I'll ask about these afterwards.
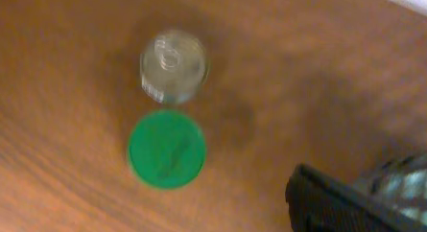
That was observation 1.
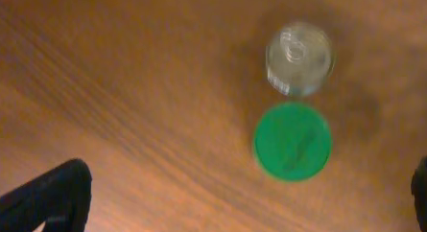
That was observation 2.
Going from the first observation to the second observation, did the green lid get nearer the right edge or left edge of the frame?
Right edge.
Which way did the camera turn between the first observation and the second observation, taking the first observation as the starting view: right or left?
Left.
